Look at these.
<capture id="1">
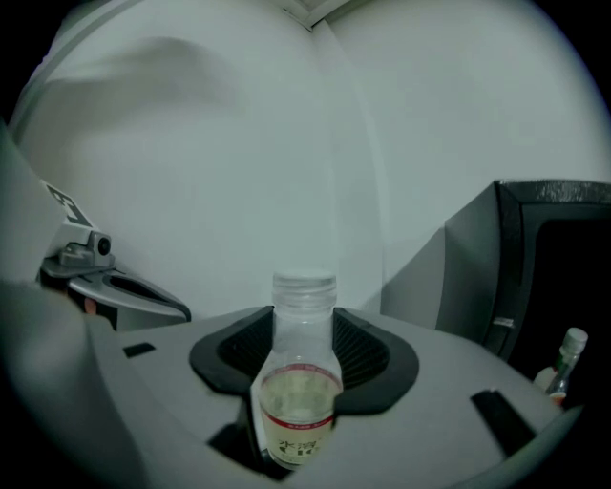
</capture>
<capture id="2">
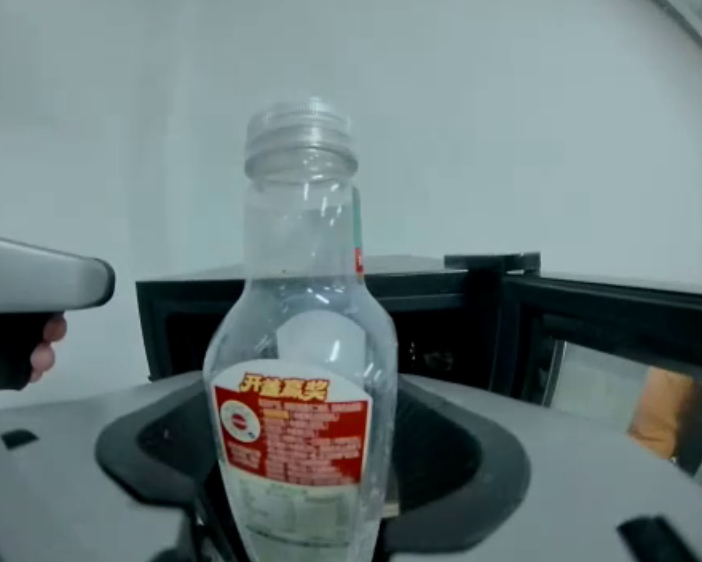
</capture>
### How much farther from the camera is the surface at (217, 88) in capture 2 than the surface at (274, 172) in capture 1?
0.112m

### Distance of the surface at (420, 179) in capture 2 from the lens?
0.527m

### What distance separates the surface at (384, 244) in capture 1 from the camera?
0.401m

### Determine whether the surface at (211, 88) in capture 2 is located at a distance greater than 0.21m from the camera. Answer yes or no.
yes

